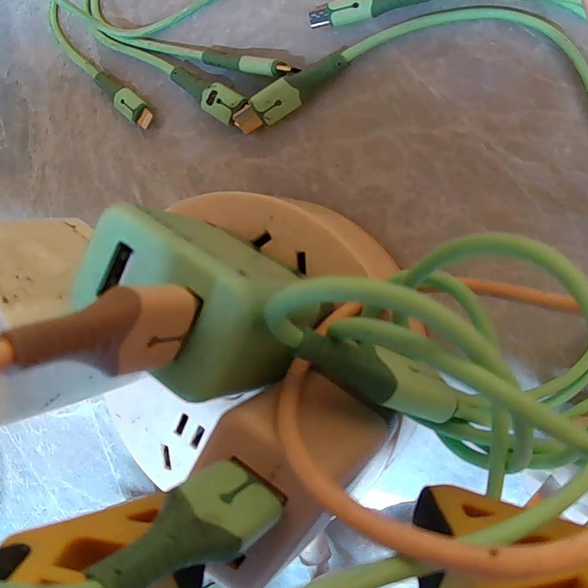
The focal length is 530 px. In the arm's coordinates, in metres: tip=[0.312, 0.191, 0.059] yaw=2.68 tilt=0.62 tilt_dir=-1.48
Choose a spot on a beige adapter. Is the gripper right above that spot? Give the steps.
Beige adapter: pixel (292, 461)
Going straight down, the gripper lands at: (305, 492)
Gap right in the image ≈ 0.002 m
Gap up in the image ≈ 0.011 m
Image right, in the arm's axes = (cos(yaw), sin(yaw)) = (cos(2.68), sin(2.68)) = (-0.895, 0.445)
Image up, in the arm's axes = (-sin(yaw), cos(yaw)) = (-0.445, -0.895)
Move = gap right × image right + gap up × image up = 0.002 × (-0.895, 0.445) + 0.011 × (-0.445, -0.895) = (-0.007, -0.009) m
Target = tip + move = (0.312, 0.191) + (-0.007, -0.009) = (0.305, 0.182) m
Distance to move = √((-0.007)² + (-0.009)²) = 0.011 m
Lined up (within 0.02 m)? 0.011 < 0.02, so yes
